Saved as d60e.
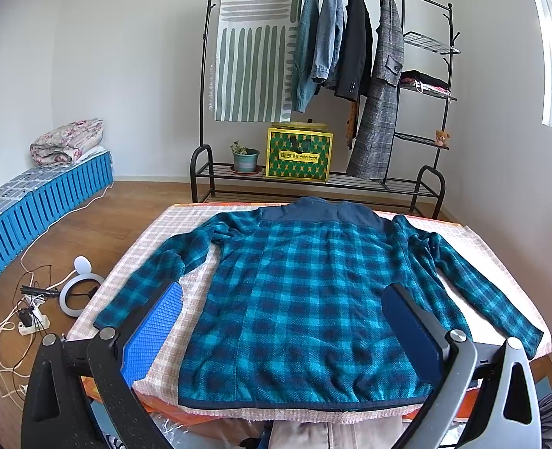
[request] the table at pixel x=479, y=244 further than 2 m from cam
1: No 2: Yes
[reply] 1
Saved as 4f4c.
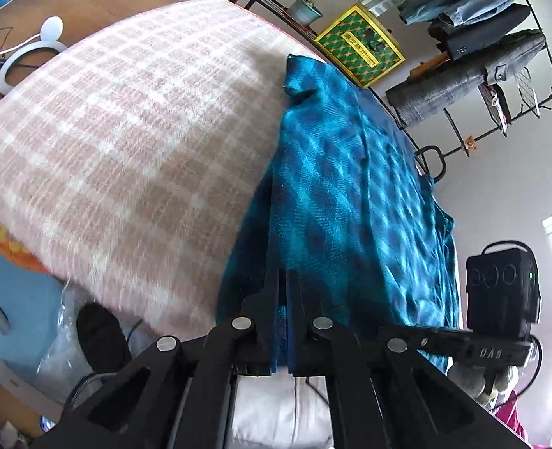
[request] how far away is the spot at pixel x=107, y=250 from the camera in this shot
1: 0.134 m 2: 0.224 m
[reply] 1
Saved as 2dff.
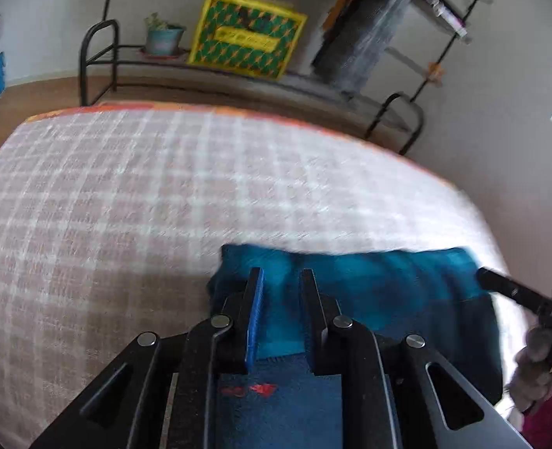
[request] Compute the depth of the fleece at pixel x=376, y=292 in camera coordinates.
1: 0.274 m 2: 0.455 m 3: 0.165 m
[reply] 3
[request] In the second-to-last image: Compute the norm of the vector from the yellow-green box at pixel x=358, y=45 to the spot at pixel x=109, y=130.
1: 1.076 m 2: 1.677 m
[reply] 1
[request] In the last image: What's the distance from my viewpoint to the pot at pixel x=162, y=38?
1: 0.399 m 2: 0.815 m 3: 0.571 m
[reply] 3
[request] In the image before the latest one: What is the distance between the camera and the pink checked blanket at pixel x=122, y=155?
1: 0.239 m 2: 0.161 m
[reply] 2
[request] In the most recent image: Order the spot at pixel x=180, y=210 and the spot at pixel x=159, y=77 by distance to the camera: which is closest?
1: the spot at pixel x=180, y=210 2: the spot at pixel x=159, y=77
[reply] 1
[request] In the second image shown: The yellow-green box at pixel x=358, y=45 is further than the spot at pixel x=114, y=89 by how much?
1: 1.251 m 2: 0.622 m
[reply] 2
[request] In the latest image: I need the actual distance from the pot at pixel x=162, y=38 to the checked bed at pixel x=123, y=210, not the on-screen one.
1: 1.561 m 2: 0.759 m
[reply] 2
